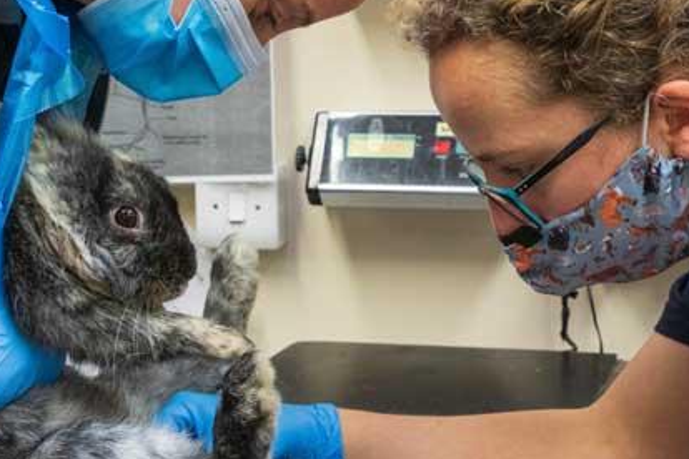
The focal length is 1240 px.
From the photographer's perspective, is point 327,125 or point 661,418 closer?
point 661,418

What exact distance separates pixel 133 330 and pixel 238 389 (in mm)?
115

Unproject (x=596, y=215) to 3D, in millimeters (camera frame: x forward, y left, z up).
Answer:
(1213, -238, 15)

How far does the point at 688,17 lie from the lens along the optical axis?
112cm

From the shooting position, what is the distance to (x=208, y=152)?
220 centimetres

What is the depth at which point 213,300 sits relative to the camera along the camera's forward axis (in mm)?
1483

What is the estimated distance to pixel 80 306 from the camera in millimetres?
1125

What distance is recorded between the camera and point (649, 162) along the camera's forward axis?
3.83ft

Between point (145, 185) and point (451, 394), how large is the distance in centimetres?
80

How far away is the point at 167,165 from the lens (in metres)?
2.22

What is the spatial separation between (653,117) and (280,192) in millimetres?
1135

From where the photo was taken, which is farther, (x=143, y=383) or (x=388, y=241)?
(x=388, y=241)

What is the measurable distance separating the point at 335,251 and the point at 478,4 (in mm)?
1144

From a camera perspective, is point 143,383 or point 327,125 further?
point 327,125

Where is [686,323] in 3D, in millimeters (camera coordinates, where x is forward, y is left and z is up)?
(1469, -386, -105)

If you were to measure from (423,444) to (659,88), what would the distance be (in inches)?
21.6

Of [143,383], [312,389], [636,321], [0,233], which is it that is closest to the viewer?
[0,233]

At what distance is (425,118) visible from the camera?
2.15m

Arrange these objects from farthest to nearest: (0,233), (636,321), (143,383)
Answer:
(636,321) > (143,383) > (0,233)

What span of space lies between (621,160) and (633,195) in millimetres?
36

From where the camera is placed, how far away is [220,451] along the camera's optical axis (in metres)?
1.18

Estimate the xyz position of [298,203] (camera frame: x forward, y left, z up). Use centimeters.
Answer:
(227, 8, 5)

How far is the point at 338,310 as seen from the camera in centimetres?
228
